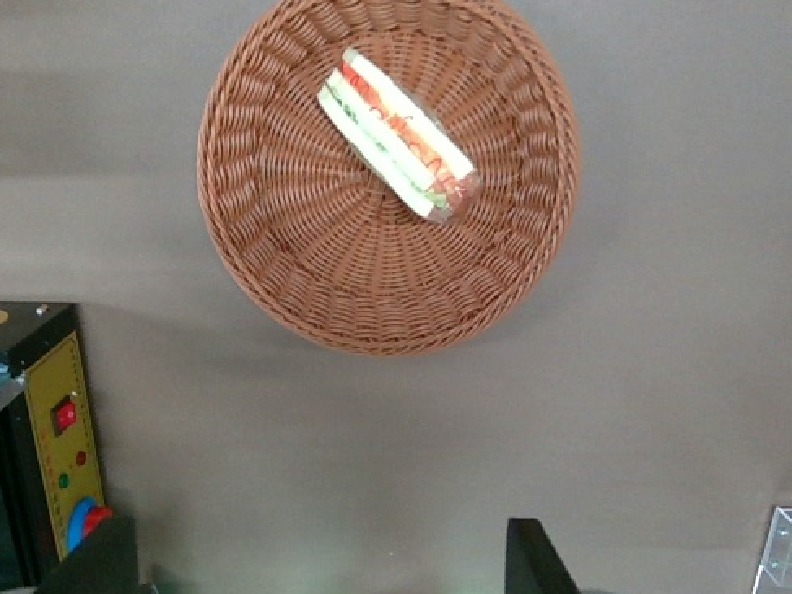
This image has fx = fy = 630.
Q1. Suppose the picture is rotated 270 degrees counterclockwise. Is the basket located at (275,236) then in the top or bottom half?
A1. top

Q2. If I poke the basket located at (275,236) on its left side, will it slide toward the centre of the photo?
A2. yes

Q3. Is the basket located at (275,236) less likely than the sandwich to fit entirely within the robot hand?
A3. yes

